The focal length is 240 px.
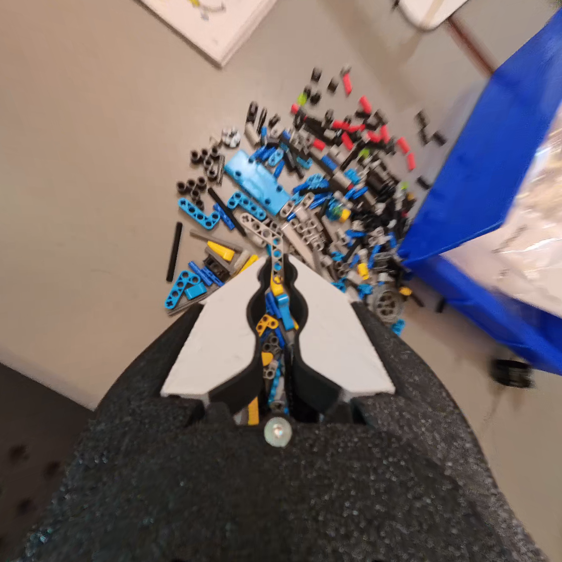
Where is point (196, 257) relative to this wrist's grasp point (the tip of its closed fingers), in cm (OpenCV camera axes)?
(-6.7, -0.4, 3.8)

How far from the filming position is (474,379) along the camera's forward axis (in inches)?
10.36

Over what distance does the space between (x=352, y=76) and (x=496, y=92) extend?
0.152 meters

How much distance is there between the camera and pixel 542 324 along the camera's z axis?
10.23 inches

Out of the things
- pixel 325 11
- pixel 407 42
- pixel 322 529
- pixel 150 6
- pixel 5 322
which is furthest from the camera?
pixel 407 42

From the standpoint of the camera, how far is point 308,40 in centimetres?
22.0

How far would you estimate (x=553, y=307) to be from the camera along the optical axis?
0.656ft

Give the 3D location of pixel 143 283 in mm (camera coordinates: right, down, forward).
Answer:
(-105, 2, 180)

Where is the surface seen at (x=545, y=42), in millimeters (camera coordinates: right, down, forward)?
(238, -214, 212)

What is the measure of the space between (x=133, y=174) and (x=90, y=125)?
0.142 ft

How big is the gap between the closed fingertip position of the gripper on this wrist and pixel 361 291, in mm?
108

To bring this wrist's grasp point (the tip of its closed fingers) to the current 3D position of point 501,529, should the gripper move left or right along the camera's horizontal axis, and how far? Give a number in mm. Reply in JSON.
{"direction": "right", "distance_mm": 40}

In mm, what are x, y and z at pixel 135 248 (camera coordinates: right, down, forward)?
(-110, -25, 179)

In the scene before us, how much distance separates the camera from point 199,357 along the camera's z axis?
7.3 centimetres

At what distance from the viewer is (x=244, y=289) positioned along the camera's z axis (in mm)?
102

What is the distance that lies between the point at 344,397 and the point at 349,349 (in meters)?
0.016

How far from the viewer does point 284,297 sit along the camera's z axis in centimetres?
19.3

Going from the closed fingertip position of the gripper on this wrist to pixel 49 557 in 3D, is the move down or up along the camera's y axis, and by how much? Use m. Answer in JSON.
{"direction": "down", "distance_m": 0.059}

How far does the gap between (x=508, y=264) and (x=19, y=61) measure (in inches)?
15.45

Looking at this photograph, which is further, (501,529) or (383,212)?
(383,212)

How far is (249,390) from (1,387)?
0.181 meters

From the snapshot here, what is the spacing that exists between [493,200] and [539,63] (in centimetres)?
16.4

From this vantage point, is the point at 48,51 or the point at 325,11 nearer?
the point at 48,51

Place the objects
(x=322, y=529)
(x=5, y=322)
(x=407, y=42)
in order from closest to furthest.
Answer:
(x=322, y=529) → (x=5, y=322) → (x=407, y=42)

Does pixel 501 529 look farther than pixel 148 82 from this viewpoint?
No

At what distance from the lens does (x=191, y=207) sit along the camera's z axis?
184 mm

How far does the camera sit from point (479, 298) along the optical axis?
19.9 cm
